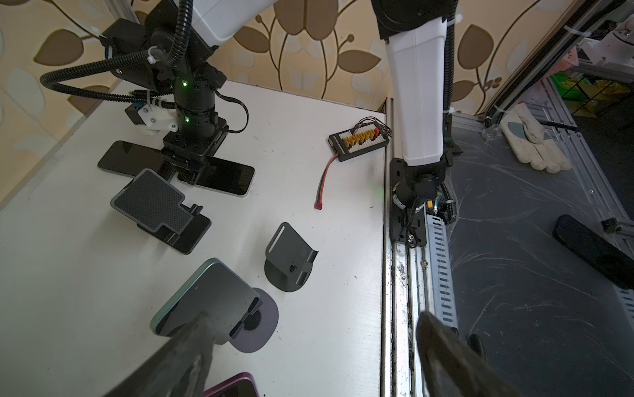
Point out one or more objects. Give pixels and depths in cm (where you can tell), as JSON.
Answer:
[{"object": "empty stand", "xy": [292, 258], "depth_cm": 33.6}, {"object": "cable", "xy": [326, 175]}, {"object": "pad stand", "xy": [150, 202], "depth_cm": 32.6}, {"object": "green phone", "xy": [205, 299], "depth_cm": 21.6}, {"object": "purple phone", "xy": [233, 386]}]

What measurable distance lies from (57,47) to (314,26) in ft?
1.802

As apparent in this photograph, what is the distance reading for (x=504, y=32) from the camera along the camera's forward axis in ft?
1.571

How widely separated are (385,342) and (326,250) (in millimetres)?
167

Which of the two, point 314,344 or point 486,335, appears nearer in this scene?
point 314,344

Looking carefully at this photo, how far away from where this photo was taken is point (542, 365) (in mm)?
358

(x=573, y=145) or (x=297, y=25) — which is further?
(x=573, y=145)

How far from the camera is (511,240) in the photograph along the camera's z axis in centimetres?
46.1

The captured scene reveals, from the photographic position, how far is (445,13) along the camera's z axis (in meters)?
0.198

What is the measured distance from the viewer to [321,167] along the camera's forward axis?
50.3 centimetres

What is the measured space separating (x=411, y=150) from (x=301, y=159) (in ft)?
0.837

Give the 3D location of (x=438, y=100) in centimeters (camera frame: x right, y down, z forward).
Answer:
(14.3, -10.6, 25.9)

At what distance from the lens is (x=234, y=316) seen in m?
0.283

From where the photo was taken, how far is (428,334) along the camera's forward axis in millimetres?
85

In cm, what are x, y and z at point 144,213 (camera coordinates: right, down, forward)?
(-25.0, 2.2, 32.2)

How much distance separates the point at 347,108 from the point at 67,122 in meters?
0.659

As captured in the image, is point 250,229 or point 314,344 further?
point 250,229

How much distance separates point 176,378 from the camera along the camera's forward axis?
0.070 metres
